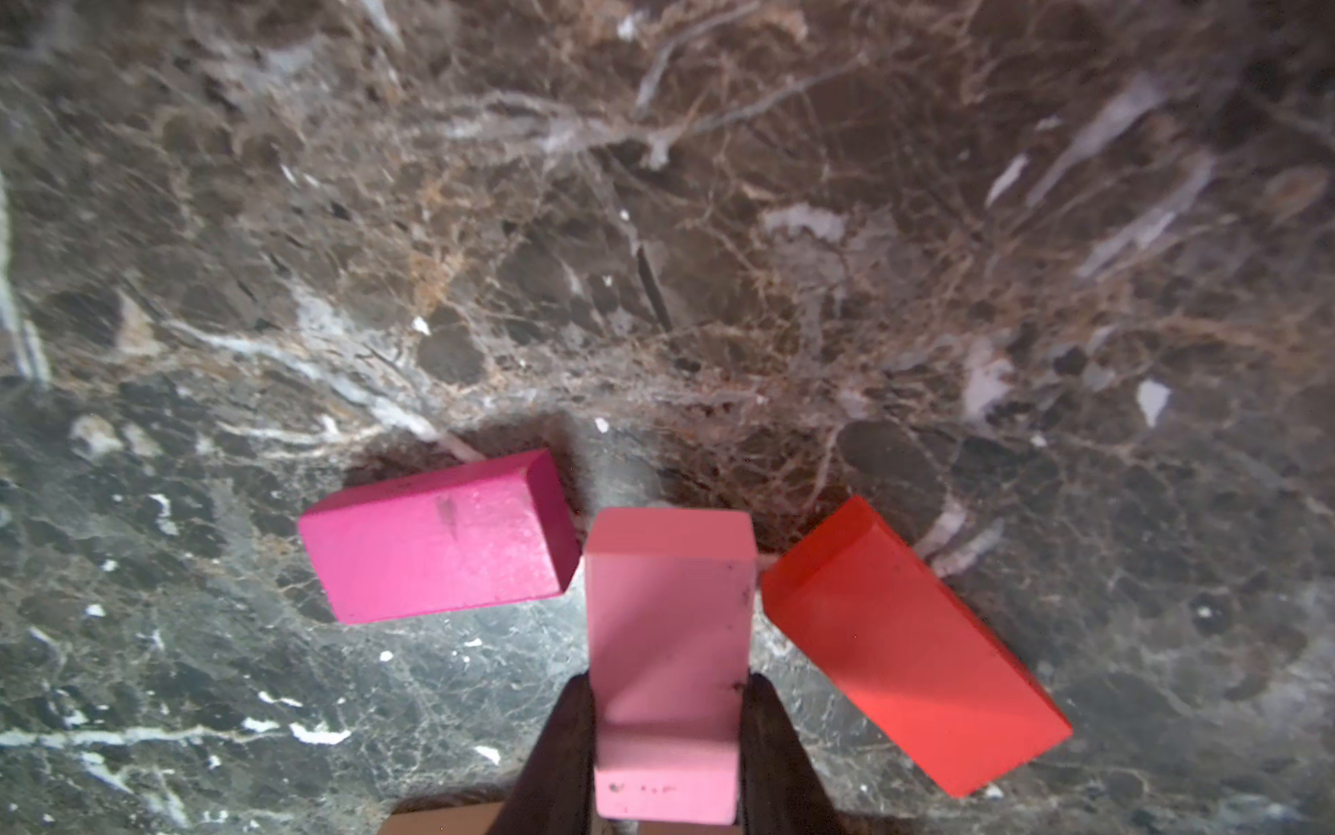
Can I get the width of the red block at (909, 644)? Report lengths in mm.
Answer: 31 millimetres
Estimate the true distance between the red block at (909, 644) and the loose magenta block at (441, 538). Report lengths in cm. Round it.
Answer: 10 centimetres
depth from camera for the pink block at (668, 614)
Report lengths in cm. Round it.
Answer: 8 centimetres
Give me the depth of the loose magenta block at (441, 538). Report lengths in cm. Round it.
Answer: 10 centimetres
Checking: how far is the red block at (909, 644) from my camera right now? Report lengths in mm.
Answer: 96 millimetres
